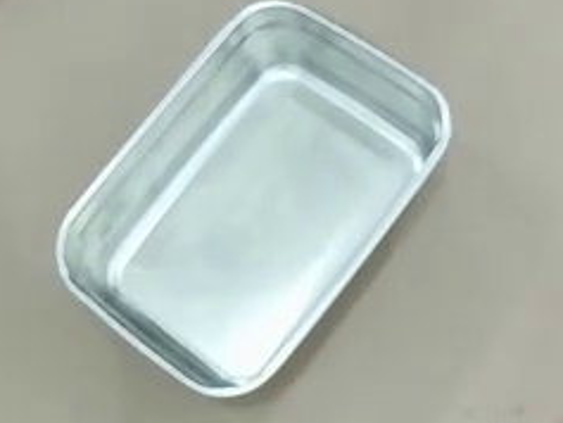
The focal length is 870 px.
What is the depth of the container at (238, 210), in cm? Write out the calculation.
Real size ~ 13.0 cm
Edges: (155, 112), (352, 273)
Size in pixels = sqrt((352 - 155)**2 + (273 - 112)**2) = 254 px
Distance = focal length * real size / size in pixels = 870 * 13.0 / 254 = 44.5 cm
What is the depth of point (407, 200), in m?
0.41
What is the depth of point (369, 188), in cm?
45.1
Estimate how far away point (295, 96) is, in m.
0.47
